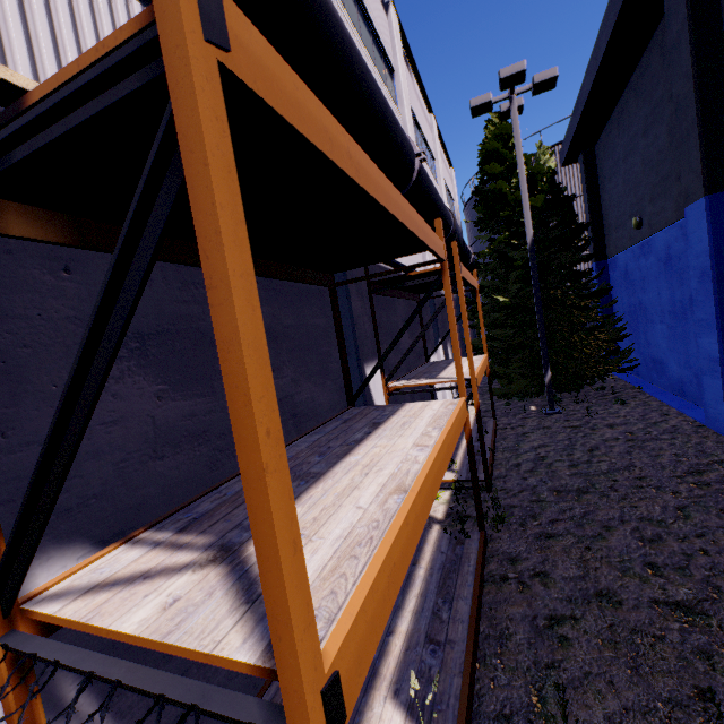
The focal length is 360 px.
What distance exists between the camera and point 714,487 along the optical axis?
5957 mm

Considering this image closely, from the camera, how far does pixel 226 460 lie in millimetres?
3455

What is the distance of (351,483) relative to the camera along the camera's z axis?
2.78 m

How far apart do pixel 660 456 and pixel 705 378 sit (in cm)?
253

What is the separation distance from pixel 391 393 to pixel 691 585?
195 inches

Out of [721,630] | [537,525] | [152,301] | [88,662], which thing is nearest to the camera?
[88,662]

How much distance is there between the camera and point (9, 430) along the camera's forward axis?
6.62 feet

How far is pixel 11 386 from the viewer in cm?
205

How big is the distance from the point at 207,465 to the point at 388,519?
1.89m

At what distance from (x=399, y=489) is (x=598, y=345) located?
1303cm

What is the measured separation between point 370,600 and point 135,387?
88.4 inches

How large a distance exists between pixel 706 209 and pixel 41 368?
1085cm

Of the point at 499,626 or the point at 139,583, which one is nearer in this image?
the point at 139,583

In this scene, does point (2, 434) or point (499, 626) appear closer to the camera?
point (2, 434)

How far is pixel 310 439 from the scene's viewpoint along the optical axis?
429cm

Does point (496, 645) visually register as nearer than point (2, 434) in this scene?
No

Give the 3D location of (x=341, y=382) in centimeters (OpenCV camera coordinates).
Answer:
(-34, 34, 592)

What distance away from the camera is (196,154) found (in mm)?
985

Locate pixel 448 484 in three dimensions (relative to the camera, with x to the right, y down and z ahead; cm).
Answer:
(182, 258, 762)

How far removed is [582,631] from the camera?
12.2 feet

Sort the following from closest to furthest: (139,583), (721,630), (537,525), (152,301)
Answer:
(139,583), (152,301), (721,630), (537,525)

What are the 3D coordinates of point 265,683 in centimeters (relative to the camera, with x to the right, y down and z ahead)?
(-92, 306, 344)

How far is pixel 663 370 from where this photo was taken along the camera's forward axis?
11.9 m
